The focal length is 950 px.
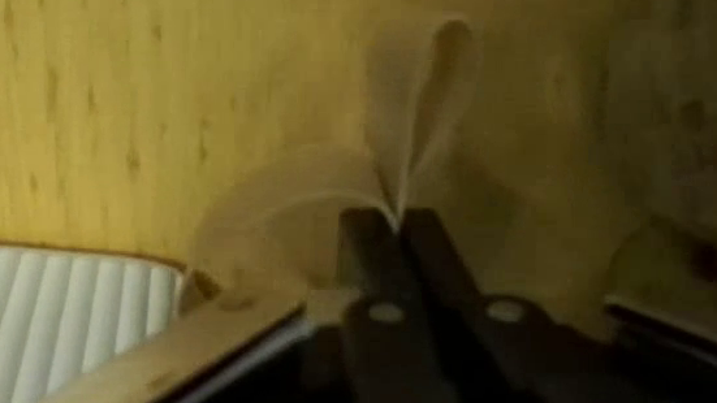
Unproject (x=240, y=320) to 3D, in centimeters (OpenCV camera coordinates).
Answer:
(-1.5, 1.5, 12.2)

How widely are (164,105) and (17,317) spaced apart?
0.056 m

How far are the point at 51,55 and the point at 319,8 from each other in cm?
5.8

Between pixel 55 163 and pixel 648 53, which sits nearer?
pixel 648 53

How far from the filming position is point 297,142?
0.697ft

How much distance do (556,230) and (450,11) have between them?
63 mm

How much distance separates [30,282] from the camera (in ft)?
0.692

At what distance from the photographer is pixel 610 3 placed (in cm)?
20.0

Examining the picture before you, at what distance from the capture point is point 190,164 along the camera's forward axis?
214 mm

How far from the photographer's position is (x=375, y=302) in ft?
0.426

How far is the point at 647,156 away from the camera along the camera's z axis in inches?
7.65

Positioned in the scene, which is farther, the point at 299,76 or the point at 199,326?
the point at 299,76

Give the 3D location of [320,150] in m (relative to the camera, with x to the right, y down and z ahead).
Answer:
(-0.008, -0.011, 0.205)

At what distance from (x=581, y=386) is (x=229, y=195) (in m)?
0.124

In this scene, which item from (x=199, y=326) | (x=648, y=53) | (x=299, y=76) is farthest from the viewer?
(x=299, y=76)

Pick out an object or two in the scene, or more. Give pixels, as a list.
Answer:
- tan rubber band [394, 96]

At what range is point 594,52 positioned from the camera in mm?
206

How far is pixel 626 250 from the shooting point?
23.1 cm
